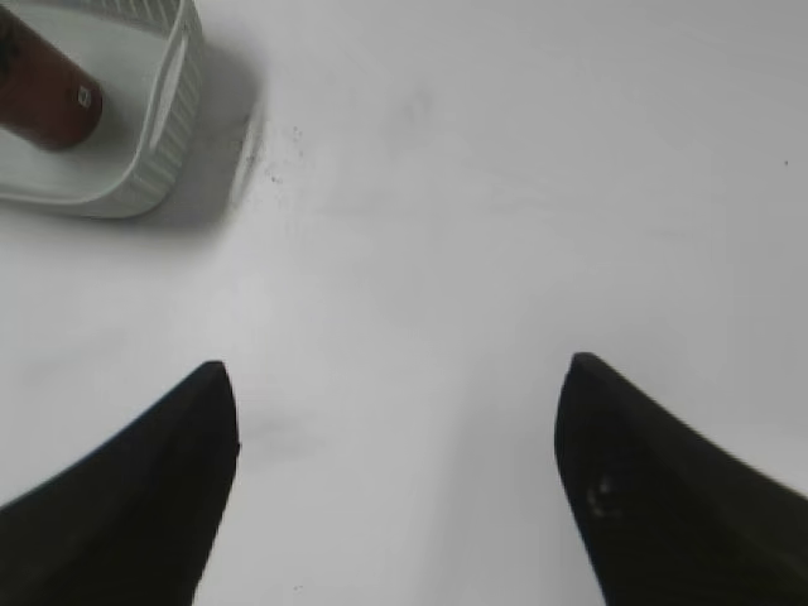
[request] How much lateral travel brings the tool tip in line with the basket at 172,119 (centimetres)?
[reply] My estimate is 11.8 cm left.
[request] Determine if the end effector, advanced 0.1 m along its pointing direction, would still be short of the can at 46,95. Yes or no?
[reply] Yes.
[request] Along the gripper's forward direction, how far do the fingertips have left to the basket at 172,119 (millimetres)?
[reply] 246 mm or so.
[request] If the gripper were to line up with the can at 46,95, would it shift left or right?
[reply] It's left for the can at 46,95.
